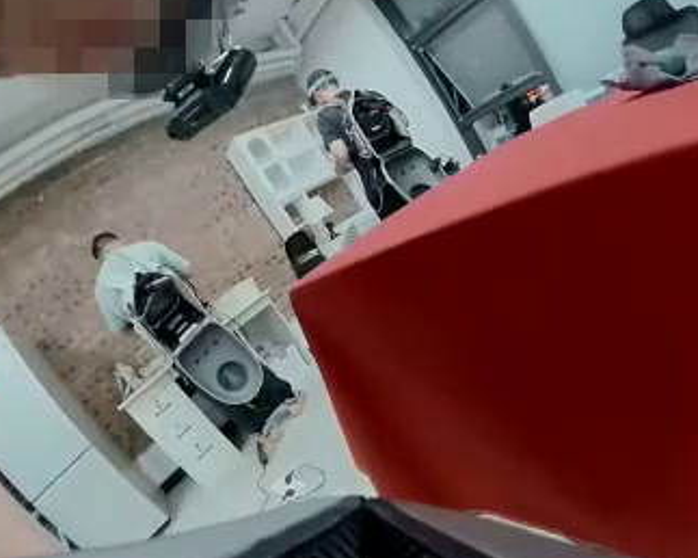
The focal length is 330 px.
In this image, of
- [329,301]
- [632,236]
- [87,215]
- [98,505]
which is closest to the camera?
[632,236]

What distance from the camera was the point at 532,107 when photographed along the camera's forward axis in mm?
2501

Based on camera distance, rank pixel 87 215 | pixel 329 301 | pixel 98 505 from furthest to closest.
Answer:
pixel 87 215 → pixel 98 505 → pixel 329 301

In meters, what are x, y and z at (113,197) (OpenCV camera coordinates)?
(-1.846, -0.700, 2.315)

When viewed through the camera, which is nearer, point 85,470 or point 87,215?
point 85,470

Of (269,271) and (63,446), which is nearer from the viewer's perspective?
(63,446)

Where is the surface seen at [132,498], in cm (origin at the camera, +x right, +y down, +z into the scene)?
(-129.0, 121.7, 143.8)

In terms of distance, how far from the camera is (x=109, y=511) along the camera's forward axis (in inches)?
52.70

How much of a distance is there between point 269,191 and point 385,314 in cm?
270.7

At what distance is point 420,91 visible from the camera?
276.5 centimetres

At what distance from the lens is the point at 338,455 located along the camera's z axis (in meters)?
1.323

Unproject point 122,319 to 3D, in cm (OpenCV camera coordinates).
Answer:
(-121.3, 17.3, 155.3)

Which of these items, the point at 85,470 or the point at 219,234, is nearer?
the point at 85,470

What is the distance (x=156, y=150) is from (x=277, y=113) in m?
1.280

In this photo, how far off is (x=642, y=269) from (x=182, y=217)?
9.642 ft

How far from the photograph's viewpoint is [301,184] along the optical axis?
2902 mm

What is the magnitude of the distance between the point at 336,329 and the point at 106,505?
2.131 metres

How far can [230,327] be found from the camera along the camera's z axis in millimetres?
2028

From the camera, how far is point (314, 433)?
1615 mm

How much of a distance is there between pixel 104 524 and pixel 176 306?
4.477 ft

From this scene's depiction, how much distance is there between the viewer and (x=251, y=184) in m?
2.823

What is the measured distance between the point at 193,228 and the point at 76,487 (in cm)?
204.5

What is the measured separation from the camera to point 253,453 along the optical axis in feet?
5.849
